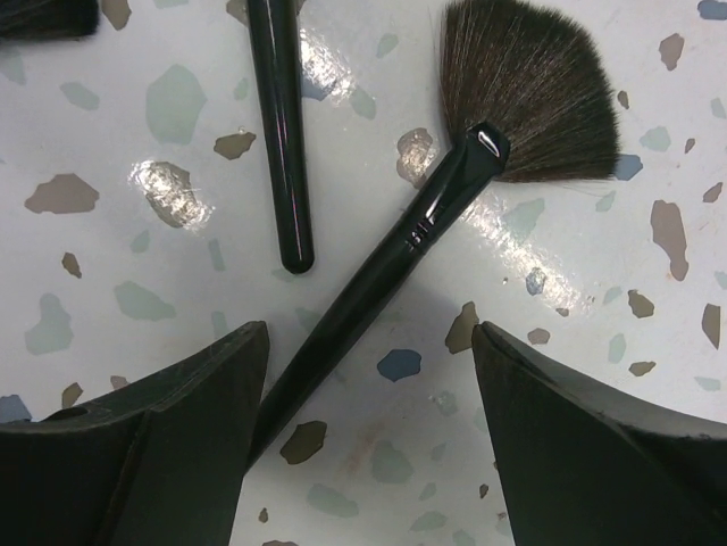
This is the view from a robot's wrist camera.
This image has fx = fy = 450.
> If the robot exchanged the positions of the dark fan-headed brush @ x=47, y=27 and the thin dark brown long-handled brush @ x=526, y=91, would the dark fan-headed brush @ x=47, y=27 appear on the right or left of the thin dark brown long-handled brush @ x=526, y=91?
right
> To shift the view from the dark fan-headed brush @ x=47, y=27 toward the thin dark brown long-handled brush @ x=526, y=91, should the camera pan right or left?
right
